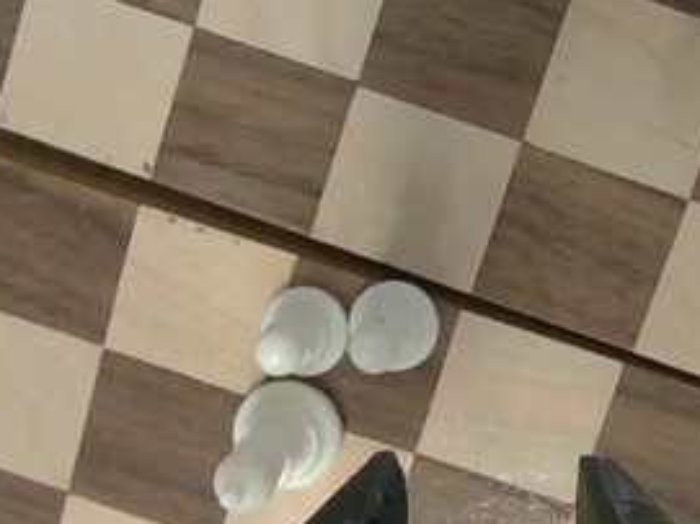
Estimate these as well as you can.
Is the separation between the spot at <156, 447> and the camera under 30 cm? Yes
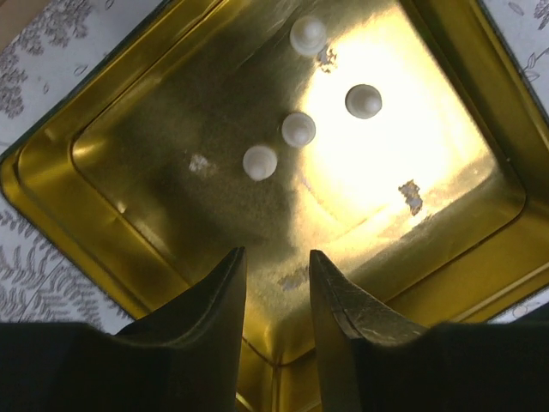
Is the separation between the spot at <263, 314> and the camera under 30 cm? Yes
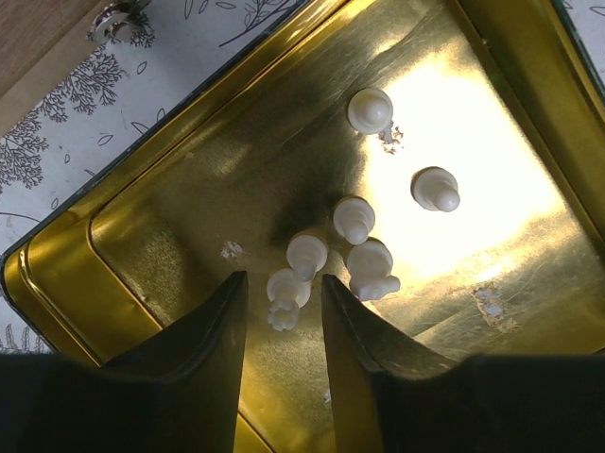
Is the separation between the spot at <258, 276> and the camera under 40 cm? Yes
